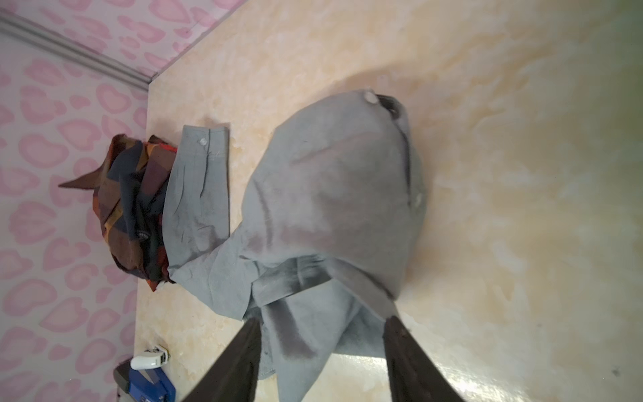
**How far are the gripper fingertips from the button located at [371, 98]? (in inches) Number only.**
6.7

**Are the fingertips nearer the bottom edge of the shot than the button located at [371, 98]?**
yes

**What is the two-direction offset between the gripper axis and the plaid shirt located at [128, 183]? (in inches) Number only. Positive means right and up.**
-11.9, -1.9

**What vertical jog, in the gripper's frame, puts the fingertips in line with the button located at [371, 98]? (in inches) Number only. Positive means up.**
3.0

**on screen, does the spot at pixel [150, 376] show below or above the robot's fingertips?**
below

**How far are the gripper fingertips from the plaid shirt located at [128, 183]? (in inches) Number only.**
16.2

